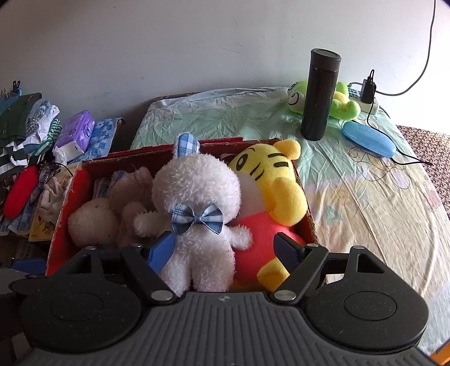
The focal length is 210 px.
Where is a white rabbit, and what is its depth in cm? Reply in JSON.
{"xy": [197, 191], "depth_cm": 15.5}
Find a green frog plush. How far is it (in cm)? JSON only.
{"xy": [340, 98], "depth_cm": 44.0}
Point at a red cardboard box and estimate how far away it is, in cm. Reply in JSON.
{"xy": [60, 222], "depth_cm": 19.5}
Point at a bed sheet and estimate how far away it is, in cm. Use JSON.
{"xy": [366, 197], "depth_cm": 33.6}
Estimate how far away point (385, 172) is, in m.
0.369
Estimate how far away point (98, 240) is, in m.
0.201
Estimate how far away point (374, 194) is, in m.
0.339
